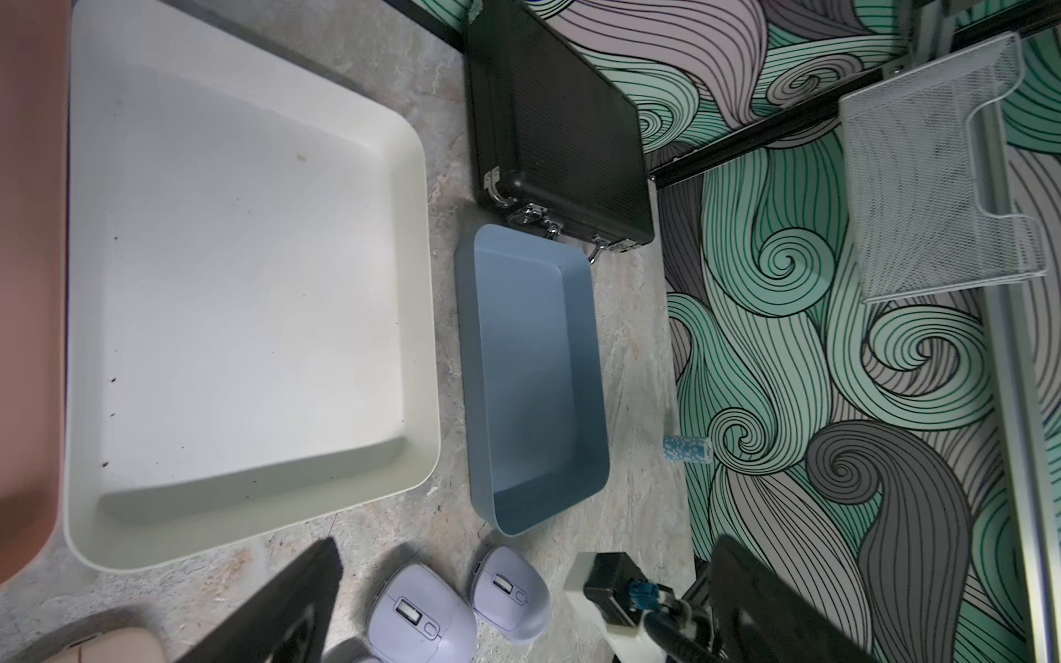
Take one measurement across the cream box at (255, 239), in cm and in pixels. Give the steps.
True size ≈ 27.2 cm
Edge pixels: (250, 536), (259, 49)
Size in pixels = √((259 − 250)² + (536 − 49)²) = 487 px
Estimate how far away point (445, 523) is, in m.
0.325
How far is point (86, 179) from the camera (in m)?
0.194
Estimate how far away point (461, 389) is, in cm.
35.0
